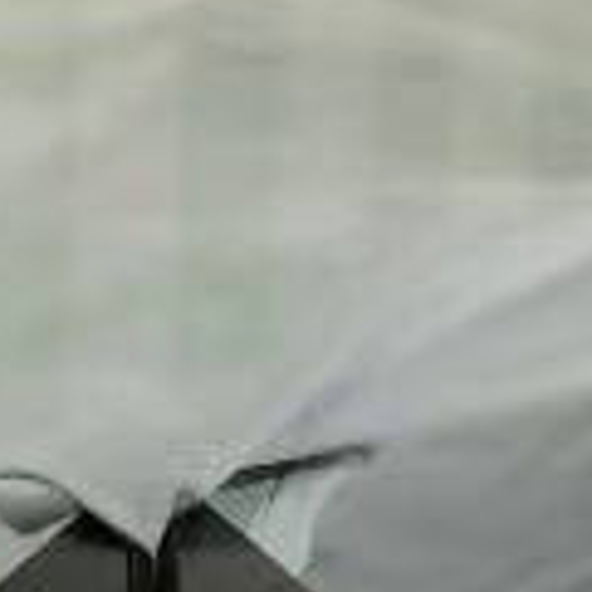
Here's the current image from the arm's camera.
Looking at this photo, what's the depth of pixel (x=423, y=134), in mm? I'd estimate 458 mm.
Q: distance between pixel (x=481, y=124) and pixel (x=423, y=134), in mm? I'd say 31 mm.
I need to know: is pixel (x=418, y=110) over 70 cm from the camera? No.
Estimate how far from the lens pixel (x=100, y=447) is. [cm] I'd say 37.7 cm.
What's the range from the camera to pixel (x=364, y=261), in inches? Somewhere near 17.4 in.
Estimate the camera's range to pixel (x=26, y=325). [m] 0.363 m.
